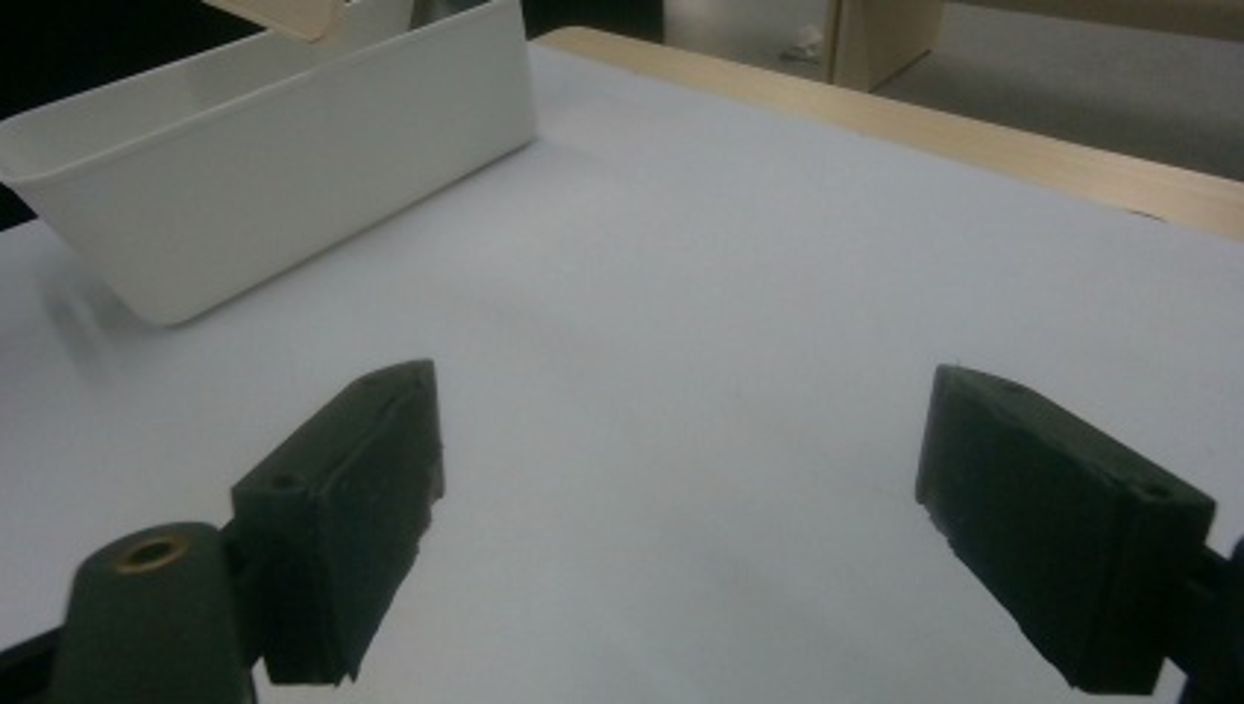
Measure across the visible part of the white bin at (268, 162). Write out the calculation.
Physical size ≈ 25.6 cm
Edge pixels: (58, 233), (527, 65)
Size in the image = sqrt((527 - 58)^2 + (233 - 65)^2) = 498 px
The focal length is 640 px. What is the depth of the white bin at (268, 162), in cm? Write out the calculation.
Distance = focal length * physical size / size in the image = 640 * 25.6 / 498 = 32.9 cm
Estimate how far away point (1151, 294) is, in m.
0.272
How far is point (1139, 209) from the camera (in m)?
0.349
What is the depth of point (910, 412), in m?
0.243
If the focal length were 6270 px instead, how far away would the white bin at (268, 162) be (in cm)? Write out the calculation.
Distance = focal length * physical size / size in the image = 6270 * 25.6 / 498 = 322.3 cm
